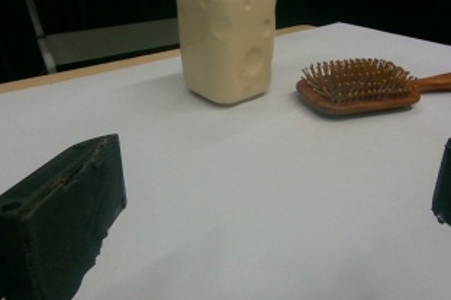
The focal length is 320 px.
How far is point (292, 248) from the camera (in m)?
0.186
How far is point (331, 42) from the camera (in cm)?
57.5
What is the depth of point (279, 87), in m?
0.393
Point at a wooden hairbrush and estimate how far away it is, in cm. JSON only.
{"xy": [350, 86], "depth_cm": 33.1}
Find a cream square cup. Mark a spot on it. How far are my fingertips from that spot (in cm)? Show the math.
Where the fingertips would meet: pixel (276, 157), depth ≈ 11.4 cm
Cream square cup: pixel (225, 10), depth ≈ 28.5 cm
Ahead = object depth - fingertip depth = 28.5 - 11.4 = 17.1 cm
Right of the fingertips ≈ -3.1 cm
Down from the fingertips ≈ -12.2 cm
Distance = √(ahead² + right² + down²) = √(17.1² + (-3.1)² + (-12.2)²) = 21.2 cm
